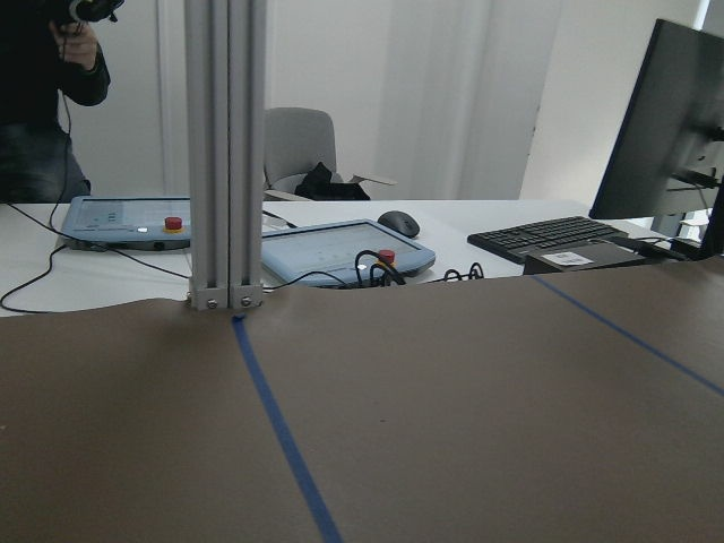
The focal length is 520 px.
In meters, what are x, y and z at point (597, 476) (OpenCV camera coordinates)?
(0.146, 0.126, 0.324)

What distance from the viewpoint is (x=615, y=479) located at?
324 millimetres

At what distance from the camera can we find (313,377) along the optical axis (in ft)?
1.266

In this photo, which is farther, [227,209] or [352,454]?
[227,209]

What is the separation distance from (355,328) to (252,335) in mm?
86

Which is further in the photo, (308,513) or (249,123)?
(249,123)

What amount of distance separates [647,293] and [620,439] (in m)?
0.258

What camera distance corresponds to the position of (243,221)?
45.0 cm

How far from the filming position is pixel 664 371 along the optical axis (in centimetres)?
43.2

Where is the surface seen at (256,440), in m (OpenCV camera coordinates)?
(-0.066, 0.104, 0.326)

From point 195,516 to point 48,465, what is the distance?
94 millimetres

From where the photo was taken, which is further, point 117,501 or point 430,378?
point 430,378

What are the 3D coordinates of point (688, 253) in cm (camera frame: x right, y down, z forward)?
(48.5, -2.9, 77.8)

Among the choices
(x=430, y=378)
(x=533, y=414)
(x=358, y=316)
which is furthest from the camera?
(x=358, y=316)

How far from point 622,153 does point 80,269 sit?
0.785m

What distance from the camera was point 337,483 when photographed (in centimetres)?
30.2

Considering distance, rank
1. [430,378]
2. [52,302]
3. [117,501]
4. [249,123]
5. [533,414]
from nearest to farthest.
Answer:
[117,501]
[533,414]
[430,378]
[249,123]
[52,302]

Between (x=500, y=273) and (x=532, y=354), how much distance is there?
0.401 m

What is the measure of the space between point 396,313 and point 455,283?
3.78 inches

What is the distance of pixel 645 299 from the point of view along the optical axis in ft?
1.797

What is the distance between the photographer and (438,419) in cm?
35.8

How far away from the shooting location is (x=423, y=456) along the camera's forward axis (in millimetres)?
327

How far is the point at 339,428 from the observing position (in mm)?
342
